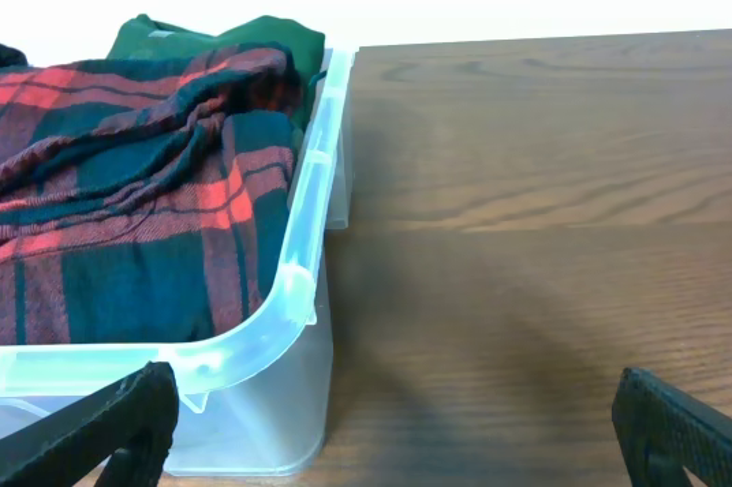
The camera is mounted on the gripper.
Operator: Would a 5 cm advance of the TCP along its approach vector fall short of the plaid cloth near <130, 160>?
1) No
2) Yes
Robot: 2
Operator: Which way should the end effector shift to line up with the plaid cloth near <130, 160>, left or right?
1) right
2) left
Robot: 2
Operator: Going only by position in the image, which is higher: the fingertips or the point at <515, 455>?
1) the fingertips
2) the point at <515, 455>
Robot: 1
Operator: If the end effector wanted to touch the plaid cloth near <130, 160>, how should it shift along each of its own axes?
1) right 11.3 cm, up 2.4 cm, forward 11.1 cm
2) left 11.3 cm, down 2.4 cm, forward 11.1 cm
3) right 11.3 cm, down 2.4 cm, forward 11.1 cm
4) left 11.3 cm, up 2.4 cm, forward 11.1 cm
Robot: 4
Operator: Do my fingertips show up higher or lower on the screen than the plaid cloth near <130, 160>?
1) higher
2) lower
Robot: 2
